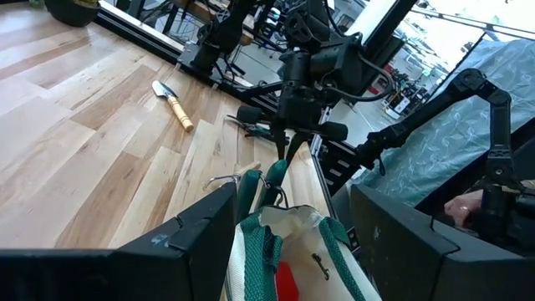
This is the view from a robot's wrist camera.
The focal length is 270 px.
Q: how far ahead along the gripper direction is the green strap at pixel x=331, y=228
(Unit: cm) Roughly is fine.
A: 13 cm
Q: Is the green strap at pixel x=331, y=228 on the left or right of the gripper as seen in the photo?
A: Right
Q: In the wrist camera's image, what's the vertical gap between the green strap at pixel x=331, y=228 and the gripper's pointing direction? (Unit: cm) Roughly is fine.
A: 10 cm down
